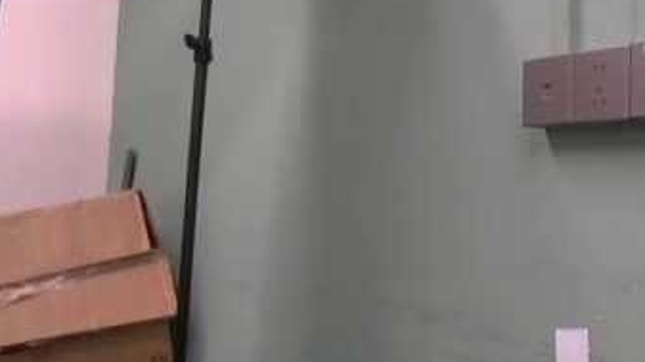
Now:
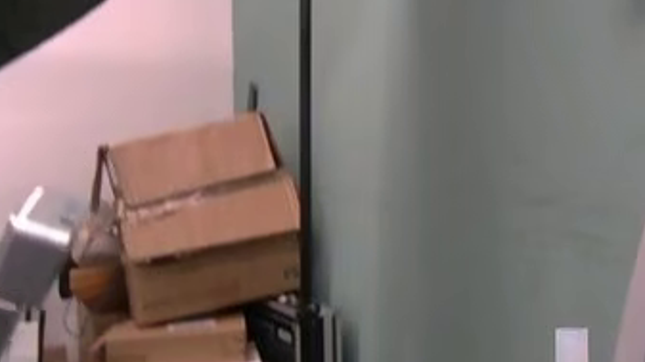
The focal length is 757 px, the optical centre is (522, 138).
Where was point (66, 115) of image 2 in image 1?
out of view
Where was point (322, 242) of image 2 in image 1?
[197, 333]
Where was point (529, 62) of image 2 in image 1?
[425, 178]
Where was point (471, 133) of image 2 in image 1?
[362, 239]
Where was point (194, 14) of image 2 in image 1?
[72, 72]
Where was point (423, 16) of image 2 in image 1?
[320, 114]
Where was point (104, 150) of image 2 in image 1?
out of view
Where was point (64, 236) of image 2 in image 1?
out of view
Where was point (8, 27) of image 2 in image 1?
out of view
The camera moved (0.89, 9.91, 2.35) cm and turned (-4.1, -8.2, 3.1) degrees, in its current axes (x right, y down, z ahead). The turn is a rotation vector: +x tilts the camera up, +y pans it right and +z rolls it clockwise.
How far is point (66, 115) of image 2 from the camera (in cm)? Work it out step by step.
In image 1: out of view, so can't triangulate
Depth by eye ≈ 235.3 cm
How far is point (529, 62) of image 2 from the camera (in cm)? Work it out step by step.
In image 1: (425, 178)
Lens distortion: small
With the camera's turn undone = (425, 178) rotated by (4.1, 8.2, -3.1) degrees = (535, 126)
Disparity in y = 126 - 62 = 64 px
Pixels from centre = 126 - 138 = -12 px
Depth = (focal length * move down - pixels from centre * move ahead) / disparity = (757 * 9.91 - (-12) * 2.35) / 64 = (7501.87 - (-28.2)) / 64 = 7530.07 / 64 = 117.7 cm
